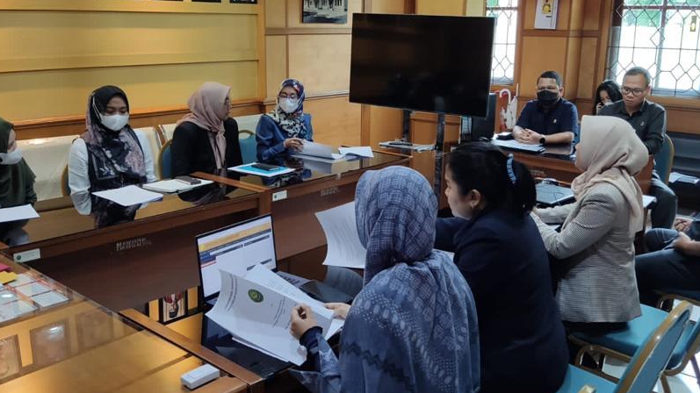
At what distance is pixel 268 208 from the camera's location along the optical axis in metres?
2.94

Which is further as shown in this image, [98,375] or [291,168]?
[291,168]

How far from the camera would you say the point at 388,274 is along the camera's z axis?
1.42 meters

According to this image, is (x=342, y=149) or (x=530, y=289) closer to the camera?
(x=530, y=289)

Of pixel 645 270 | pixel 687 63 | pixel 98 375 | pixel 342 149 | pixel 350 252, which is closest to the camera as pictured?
pixel 98 375

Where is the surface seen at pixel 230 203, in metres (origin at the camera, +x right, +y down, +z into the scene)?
(-0.50, 0.03, 2.74)

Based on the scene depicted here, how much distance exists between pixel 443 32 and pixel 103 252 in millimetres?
2352

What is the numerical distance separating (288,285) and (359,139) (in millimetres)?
4608

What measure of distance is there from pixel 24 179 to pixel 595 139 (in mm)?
2367

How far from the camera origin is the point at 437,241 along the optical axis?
8.13ft

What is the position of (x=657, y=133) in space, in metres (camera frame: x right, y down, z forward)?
(1.94, -0.40, 4.10)

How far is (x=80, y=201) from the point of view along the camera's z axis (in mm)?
2618

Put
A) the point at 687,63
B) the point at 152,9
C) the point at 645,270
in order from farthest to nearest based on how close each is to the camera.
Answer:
the point at 687,63 > the point at 152,9 > the point at 645,270

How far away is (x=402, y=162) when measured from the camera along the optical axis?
3735 mm

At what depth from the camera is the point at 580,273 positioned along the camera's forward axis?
2.27 metres

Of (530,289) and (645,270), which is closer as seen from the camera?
(530,289)

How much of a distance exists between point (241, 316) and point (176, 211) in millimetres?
980

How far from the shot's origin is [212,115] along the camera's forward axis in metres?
3.68

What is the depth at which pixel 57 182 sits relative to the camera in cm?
371

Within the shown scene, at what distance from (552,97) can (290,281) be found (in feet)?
9.44

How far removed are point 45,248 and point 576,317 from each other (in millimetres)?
1799

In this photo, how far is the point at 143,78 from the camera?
4639mm

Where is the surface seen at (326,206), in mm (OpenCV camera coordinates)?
(-123, 52, 3407)
